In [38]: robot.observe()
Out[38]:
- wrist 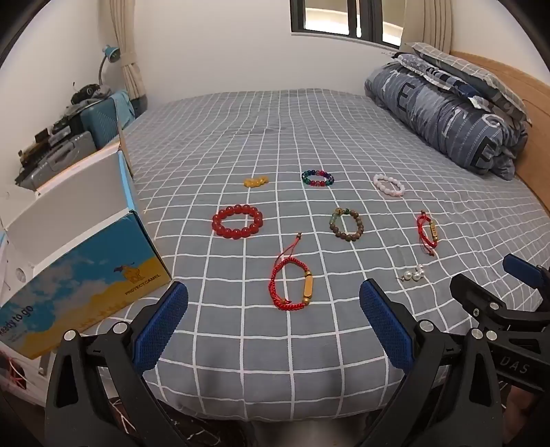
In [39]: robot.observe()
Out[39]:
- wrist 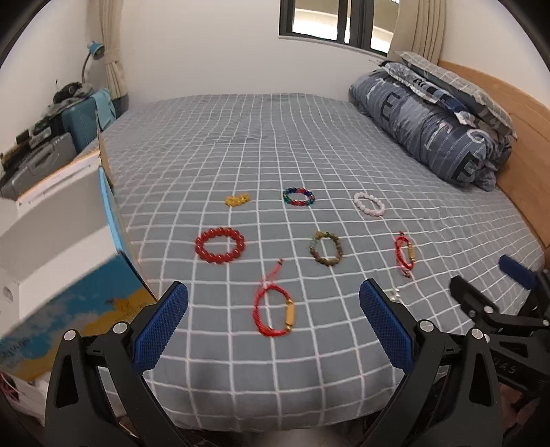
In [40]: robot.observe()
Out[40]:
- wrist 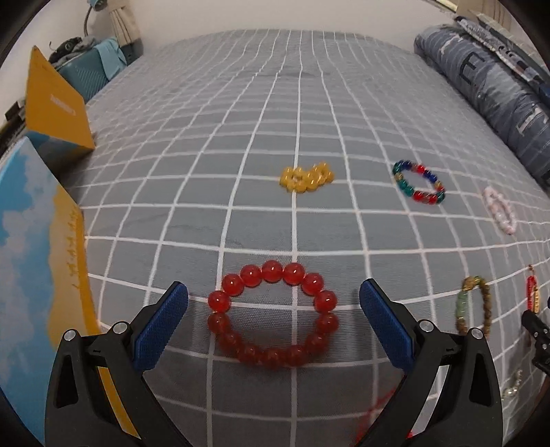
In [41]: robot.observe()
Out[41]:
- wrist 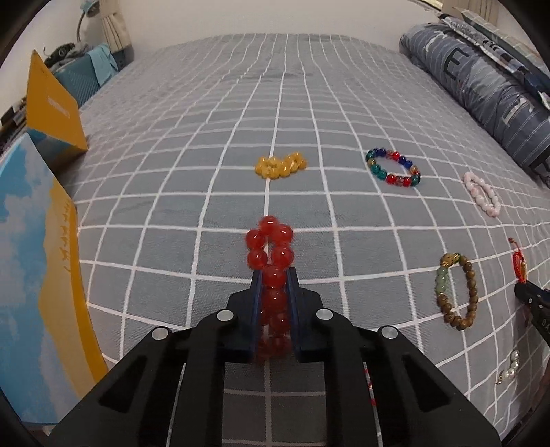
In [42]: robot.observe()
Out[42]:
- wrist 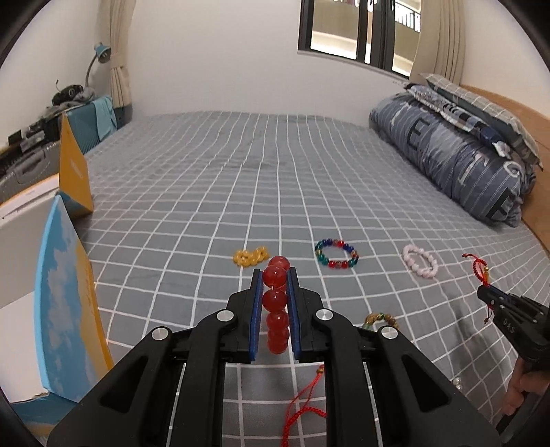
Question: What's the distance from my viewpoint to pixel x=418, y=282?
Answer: 25.3 cm

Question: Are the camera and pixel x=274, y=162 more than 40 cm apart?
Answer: Yes

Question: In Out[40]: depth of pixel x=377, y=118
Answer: 26.3 cm

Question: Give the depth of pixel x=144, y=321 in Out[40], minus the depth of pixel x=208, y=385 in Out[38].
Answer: -8.7 cm

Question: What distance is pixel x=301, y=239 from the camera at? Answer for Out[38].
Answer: 29.0 cm

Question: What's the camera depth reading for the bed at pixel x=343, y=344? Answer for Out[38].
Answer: 17.9 cm

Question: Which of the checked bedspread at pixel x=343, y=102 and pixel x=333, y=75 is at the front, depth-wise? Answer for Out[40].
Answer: The checked bedspread at pixel x=343, y=102

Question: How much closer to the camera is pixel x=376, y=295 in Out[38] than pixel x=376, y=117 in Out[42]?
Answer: 86.6 cm

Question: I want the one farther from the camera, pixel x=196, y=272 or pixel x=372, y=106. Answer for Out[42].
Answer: Pixel x=372, y=106

